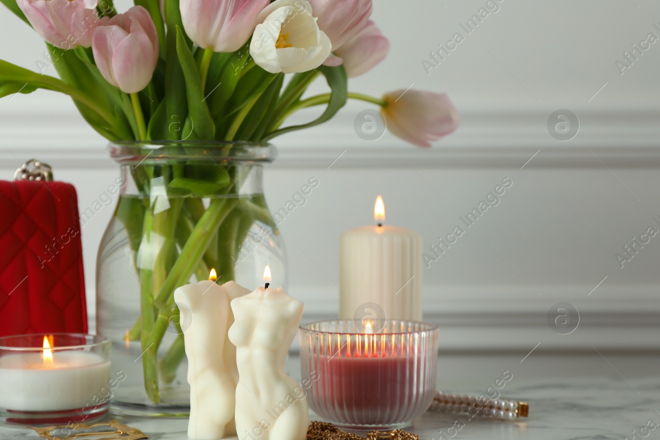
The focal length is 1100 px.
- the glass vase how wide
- About 5.2 inches
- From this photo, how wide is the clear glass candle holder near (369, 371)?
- About 3.5 inches
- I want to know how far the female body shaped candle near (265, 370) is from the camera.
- About 27.5 inches
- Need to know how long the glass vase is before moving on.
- About 7.9 inches
